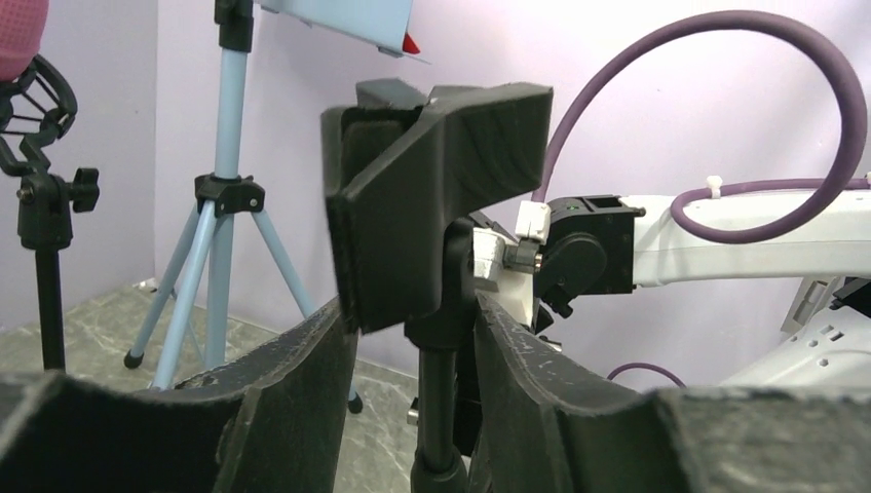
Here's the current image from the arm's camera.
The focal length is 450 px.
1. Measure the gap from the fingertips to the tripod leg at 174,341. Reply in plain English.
Approximately 0.288 m.
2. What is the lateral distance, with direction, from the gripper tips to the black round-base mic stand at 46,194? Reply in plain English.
About 0.203 m left, I think.
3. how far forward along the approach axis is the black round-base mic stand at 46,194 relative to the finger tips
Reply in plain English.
0.089 m in the pointing direction.
